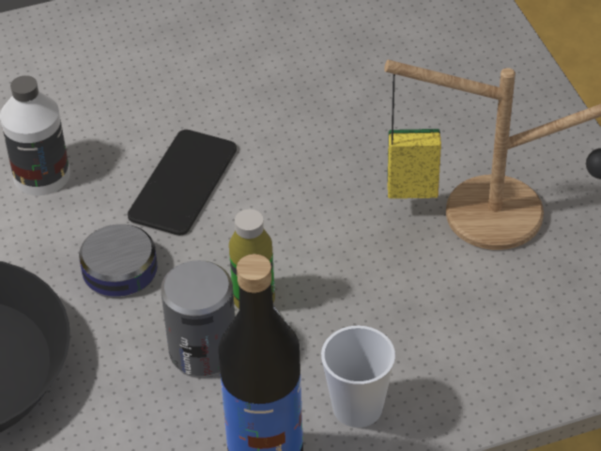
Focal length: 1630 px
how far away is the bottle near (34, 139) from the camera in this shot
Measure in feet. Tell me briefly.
It's 6.1 feet away.
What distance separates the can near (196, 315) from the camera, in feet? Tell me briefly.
Close to 5.4 feet.
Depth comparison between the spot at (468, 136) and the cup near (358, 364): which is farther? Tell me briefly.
The spot at (468, 136) is the farther one.
